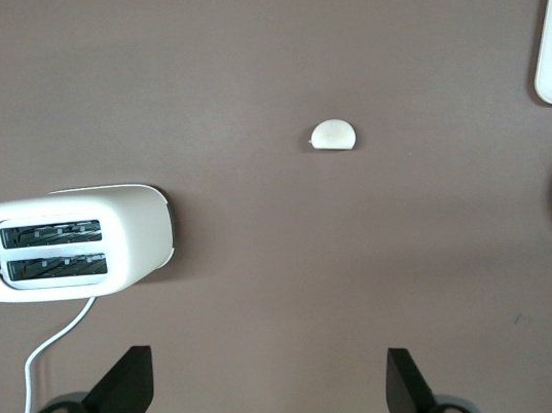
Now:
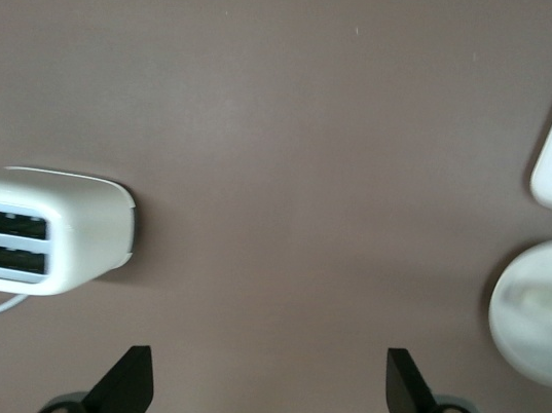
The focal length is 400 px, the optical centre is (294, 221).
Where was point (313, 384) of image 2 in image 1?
[374, 333]
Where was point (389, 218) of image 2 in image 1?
[408, 155]
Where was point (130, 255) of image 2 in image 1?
[173, 250]
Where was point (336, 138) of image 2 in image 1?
[341, 92]
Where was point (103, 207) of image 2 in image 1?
[142, 203]
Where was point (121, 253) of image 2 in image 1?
[167, 247]
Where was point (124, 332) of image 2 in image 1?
[185, 325]
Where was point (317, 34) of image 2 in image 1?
[300, 0]
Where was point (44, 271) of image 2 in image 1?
[105, 270]
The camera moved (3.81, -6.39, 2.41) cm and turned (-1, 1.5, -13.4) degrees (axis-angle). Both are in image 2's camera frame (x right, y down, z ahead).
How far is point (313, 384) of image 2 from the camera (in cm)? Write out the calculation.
In image 1: (374, 333)
Lens distortion: small
Without the rotation = (374, 333) rotated by (1, -1.5, 13.4) degrees = (336, 339)
Parallax in y = 339 − 384 = -45 px
Pixels from centre = 339 − 221 = 118 px
Depth = (focal length × move down − pixels from centre × move ahead) / parallax = (400 × (-6.39) − 118 × 2.41) / (-45) = (-2556 − 284.38) / (-45) = -2840.38 / (-45) = 63.1 cm
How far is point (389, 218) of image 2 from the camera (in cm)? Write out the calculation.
In image 1: (408, 155)
Lens distortion: small
Without the rotation = (408, 155) rotated by (1, -1.5, 13.4) degrees = (410, 175)
Parallax in y = 175 − 218 = -43 px
Pixels from centre = 175 − 221 = -46 px
Depth = (focal length × move down − pixels from centre × move ahead) / parallax = (400 × (-6.39) − (-46) × 2.41) / (-43) = (-2556 − (-110.86)) / (-43) = -2445.14 / (-43) = 56.9 cm
